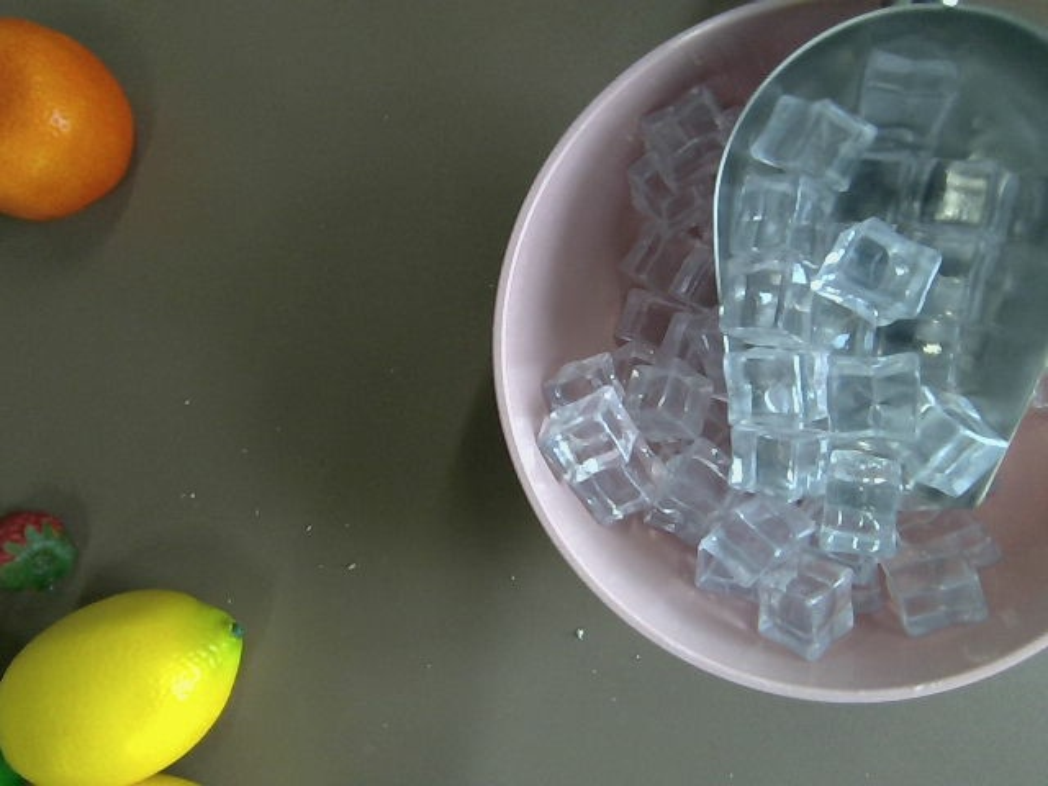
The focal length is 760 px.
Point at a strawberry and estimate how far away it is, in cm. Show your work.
Position in the image: (38, 552)
Edges: (37, 513), (37, 588)
Span in the image = 588 − 513 = 75 px
Actual span ≈ 3.0 cm
Distance from the camera = focal length × actual span ÷ span in the image = 760 × 3.0 ÷ 75 = 30.4 cm
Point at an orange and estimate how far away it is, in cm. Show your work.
Position in the image: (67, 121)
Edges: (67, 35), (67, 215)
Span in the image = 215 − 35 = 180 px
Actual span ≈ 6.7 cm
Distance from the camera = focal length × actual span ÷ span in the image = 760 × 6.7 ÷ 180 = 28.3 cm
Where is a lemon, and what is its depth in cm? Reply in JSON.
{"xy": [121, 686], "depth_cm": 26.4}
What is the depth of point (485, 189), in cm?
31.5
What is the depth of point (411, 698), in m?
0.318
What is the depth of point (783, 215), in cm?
22.2
